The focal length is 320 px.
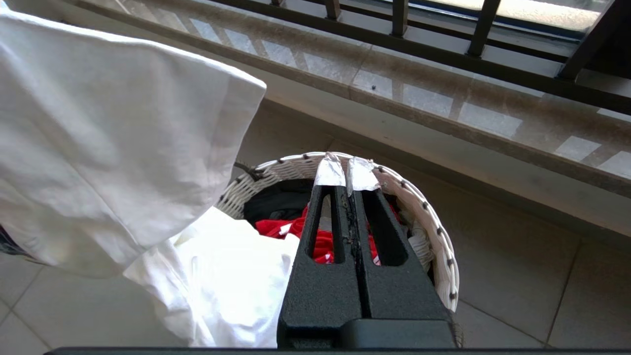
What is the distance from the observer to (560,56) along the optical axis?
1.537 ft

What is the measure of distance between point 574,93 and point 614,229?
322 millimetres

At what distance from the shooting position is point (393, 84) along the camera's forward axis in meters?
0.579

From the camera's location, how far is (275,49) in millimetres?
676

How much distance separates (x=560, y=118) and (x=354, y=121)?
0.389 m

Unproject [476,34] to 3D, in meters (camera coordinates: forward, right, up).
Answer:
(0.464, 0.232, 0.211)

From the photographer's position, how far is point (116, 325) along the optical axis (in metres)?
0.832

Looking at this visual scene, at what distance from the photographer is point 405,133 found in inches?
26.83

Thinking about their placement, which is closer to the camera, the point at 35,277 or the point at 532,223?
the point at 532,223

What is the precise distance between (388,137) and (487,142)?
0.784ft

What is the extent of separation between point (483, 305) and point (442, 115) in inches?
16.93

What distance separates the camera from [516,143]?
496mm

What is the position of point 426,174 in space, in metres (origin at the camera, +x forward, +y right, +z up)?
(0.805, 0.272, 0.010)

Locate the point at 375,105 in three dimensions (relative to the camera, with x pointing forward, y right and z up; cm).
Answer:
(60.4, 10.9, 13.8)

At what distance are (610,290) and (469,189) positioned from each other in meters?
0.338

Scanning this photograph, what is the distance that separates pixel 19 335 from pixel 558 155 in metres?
1.338

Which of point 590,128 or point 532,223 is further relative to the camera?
point 532,223

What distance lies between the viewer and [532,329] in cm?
65.3

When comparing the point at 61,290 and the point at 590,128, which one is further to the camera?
the point at 61,290

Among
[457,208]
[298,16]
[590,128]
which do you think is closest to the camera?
[590,128]

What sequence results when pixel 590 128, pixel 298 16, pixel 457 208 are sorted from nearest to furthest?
pixel 590 128
pixel 298 16
pixel 457 208

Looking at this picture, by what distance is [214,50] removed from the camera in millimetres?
774

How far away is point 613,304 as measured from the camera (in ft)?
2.129
